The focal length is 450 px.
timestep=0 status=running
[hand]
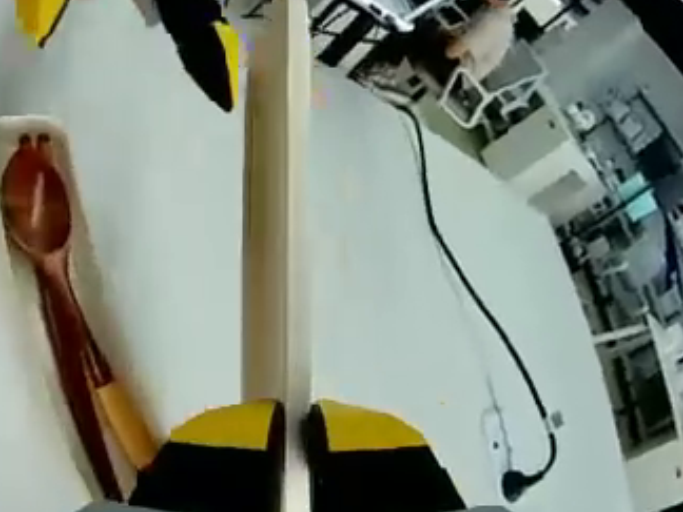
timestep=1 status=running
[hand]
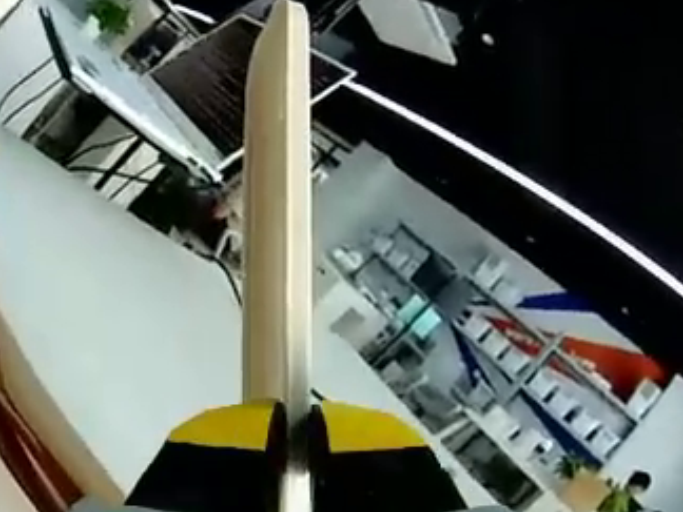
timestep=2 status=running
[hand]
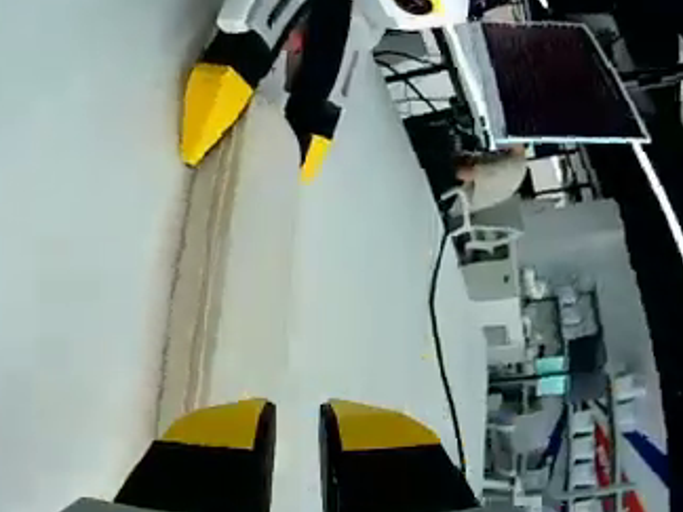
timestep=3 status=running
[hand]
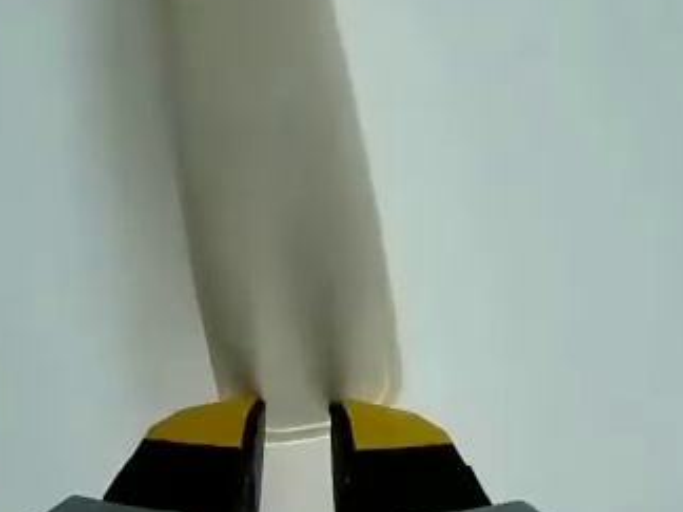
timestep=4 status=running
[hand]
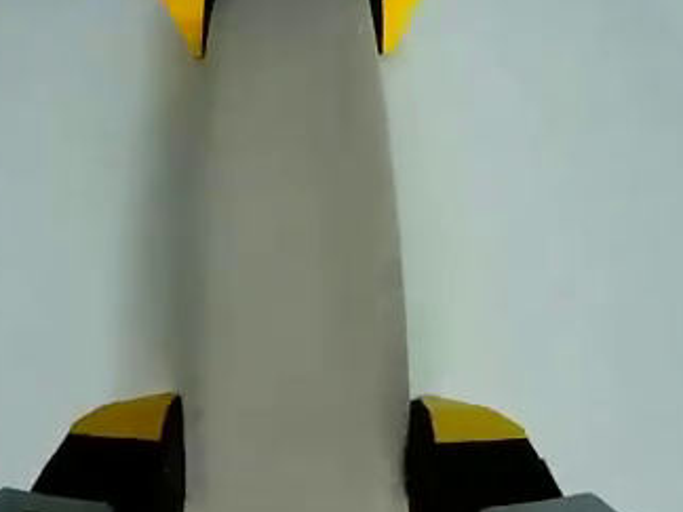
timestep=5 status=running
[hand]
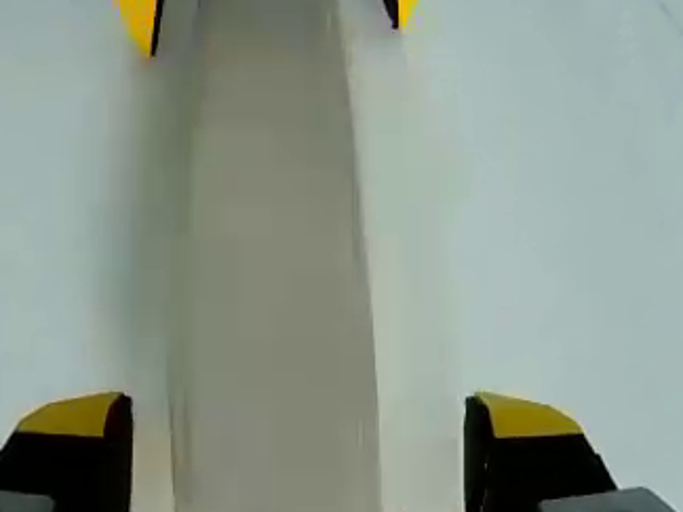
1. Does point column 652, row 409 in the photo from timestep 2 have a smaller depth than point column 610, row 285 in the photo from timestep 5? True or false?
false
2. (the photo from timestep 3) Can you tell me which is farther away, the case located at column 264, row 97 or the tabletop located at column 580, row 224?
the tabletop
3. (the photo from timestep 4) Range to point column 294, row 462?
approximately 9.4 cm
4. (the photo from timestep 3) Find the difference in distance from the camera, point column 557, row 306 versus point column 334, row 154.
approximately 3.9 cm
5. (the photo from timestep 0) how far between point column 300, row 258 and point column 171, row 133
approximately 25.2 cm
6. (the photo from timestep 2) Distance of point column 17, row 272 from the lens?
approximately 12.1 cm
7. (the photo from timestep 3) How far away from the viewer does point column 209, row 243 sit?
approximately 12.2 cm
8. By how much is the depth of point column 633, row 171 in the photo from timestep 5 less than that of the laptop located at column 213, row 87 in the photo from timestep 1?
46.0 cm
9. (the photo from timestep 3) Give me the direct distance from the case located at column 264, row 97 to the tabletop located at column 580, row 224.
approximately 13.3 cm
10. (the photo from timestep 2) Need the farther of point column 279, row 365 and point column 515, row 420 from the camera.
point column 515, row 420
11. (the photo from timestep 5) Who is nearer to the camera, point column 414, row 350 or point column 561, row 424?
point column 561, row 424
